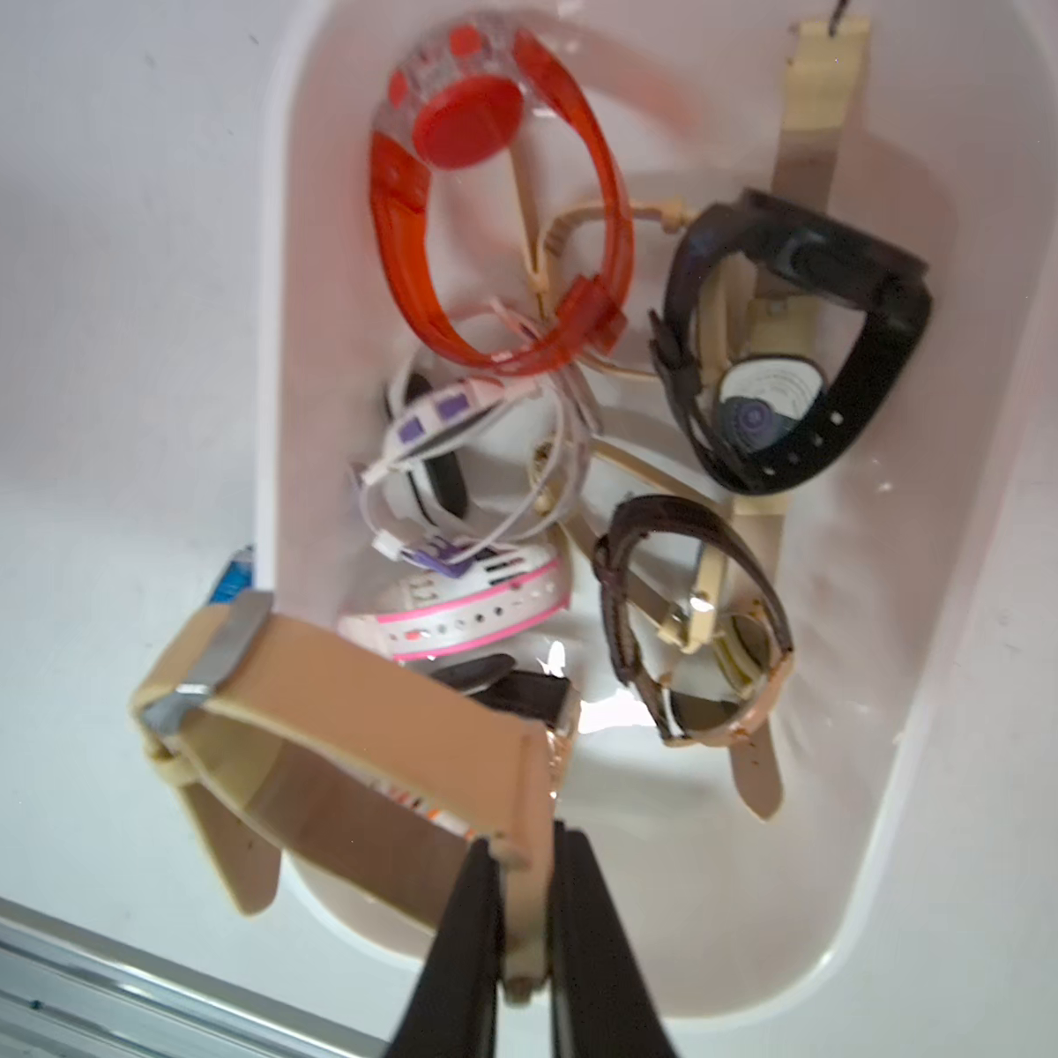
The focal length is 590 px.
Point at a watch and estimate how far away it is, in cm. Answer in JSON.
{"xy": [829, 258], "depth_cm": 13.1}
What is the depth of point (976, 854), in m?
0.21
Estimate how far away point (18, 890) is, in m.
0.28
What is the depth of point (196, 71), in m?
0.19
